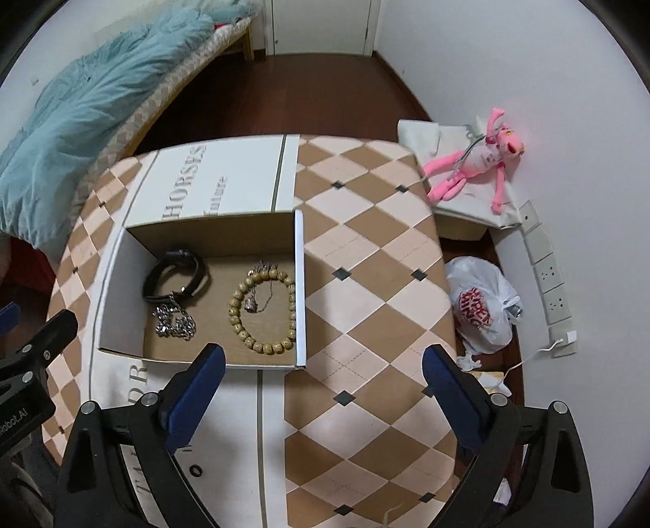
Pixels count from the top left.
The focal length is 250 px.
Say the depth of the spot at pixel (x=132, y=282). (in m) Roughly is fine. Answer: 0.20 m
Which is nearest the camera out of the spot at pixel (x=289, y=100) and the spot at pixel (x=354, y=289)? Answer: The spot at pixel (x=354, y=289)
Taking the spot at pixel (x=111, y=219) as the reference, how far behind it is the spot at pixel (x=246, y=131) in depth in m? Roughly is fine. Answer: 0.74 m
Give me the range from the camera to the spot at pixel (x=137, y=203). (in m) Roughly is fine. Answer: 0.28 m
